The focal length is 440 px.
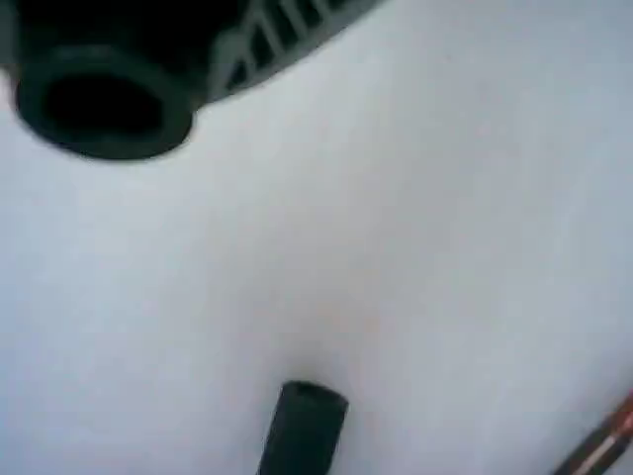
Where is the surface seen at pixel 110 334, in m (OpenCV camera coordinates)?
(-0.122, 0.055, 0.252)

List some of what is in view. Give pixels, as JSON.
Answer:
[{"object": "black tubular held sleeve", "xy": [99, 98]}, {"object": "loose black sleeve", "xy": [303, 429]}]

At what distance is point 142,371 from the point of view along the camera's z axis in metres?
0.248

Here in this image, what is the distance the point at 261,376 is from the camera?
0.250m

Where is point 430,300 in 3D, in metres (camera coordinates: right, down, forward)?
(0.061, 0.037, 0.262)

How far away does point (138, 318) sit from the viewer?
0.836ft

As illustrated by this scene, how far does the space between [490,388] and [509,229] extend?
3.71 inches

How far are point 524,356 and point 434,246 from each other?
80 millimetres

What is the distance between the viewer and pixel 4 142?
27.5cm

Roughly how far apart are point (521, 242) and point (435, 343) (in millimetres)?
81

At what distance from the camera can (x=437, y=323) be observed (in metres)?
0.259

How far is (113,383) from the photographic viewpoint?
24.7cm

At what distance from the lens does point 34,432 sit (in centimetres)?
24.0

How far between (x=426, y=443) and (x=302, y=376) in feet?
0.254

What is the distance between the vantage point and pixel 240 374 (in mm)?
250
